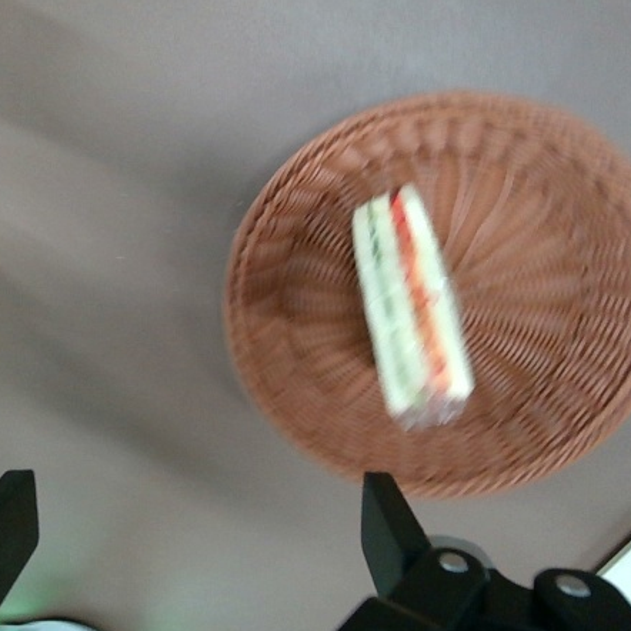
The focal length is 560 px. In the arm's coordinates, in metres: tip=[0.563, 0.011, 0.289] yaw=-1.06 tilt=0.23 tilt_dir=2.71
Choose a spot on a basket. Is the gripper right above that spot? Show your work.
Basket: at (284, 280)
Spot straight below the gripper: (293, 263)
Error right in the image ~ -0.007 m
Error up in the image ~ -0.013 m
Image right, in the arm's axes = (cos(yaw), sin(yaw)) = (cos(-1.06), sin(-1.06)) = (0.489, -0.872)
Image up, in the arm's axes = (-sin(yaw), cos(yaw)) = (0.872, 0.489)
Move = error right * image right + error up * image up = -0.007 * (0.489, -0.872) + (-0.013) * (0.872, 0.489) = (-0.015, 0.000) m
New position = tip + move = (0.563, 0.011) + (-0.015, 0.000) = (0.548, 0.011) m
Length of the move = sqrt((-0.015)**2 + 0.000**2) = 0.015 m
Lined up (within 0.02 m)? 0.015 < 0.02, so yes
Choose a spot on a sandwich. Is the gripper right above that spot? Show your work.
Sandwich: at (413, 309)
Spot straight below the gripper: (293, 263)
Error right in the image ~ 0.081 m
Error up in the image ~ -0.007 m
Image right, in the arm's axes = (cos(yaw), sin(yaw)) = (cos(-1.06), sin(-1.06)) = (0.489, -0.872)
Image up, in the arm's axes = (-sin(yaw), cos(yaw)) = (0.872, 0.489)
Move = error right * image right + error up * image up = 0.081 * (0.489, -0.872) + (-0.007) * (0.872, 0.489) = (0.034, -0.074) m
New position = tip + move = (0.563, 0.011) + (0.034, -0.074) = (0.597, -0.063) m
Length of the move = sqrt(0.034**2 + (-0.074)**2) = 0.081 m
Lined up (within 0.02 m)? 0.081 >= 0.02, so no
